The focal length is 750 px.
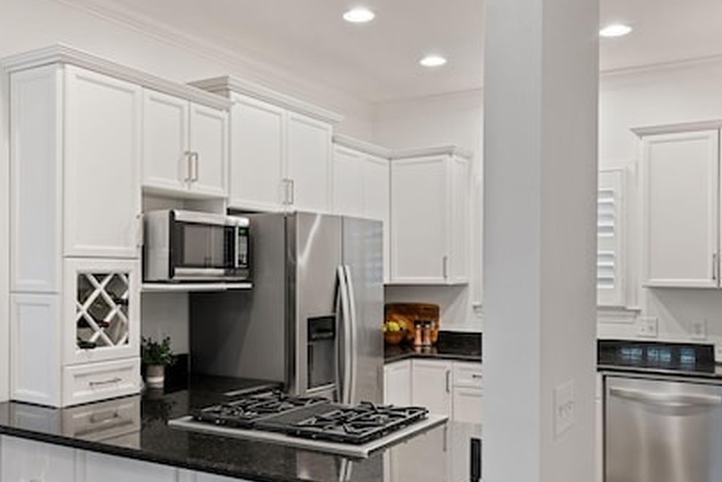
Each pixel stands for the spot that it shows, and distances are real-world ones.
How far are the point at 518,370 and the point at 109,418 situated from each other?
156 centimetres

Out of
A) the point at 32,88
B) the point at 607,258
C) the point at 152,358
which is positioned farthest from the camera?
the point at 607,258

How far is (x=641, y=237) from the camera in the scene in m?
4.78

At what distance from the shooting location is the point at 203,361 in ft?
12.8

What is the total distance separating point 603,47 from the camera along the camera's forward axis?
460 cm

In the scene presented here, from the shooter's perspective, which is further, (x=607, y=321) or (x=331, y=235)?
(x=607, y=321)

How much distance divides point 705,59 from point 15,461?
4497 millimetres

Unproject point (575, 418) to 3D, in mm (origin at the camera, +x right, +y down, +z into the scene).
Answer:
(639, 533, 2272)

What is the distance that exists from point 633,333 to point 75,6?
12.5ft

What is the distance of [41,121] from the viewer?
2.90 m

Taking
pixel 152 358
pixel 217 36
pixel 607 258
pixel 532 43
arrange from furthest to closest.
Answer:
pixel 607 258 → pixel 217 36 → pixel 152 358 → pixel 532 43

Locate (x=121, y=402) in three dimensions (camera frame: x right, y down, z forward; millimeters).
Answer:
(-985, 666, 3018)

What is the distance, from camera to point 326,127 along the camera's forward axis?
458 cm

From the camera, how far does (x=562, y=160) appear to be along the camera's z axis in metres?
2.16

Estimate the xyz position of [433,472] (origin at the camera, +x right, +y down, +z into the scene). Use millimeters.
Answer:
(195, 629, 2037)

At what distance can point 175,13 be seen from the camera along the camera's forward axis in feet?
12.4

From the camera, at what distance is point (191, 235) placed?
10.8 ft

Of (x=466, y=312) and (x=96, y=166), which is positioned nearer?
(x=96, y=166)

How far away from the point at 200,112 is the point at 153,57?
0.54 meters

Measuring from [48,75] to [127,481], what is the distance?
1.56 meters

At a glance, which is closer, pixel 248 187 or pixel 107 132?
pixel 107 132

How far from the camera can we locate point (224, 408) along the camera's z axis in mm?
2777

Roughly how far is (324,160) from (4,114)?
1979mm
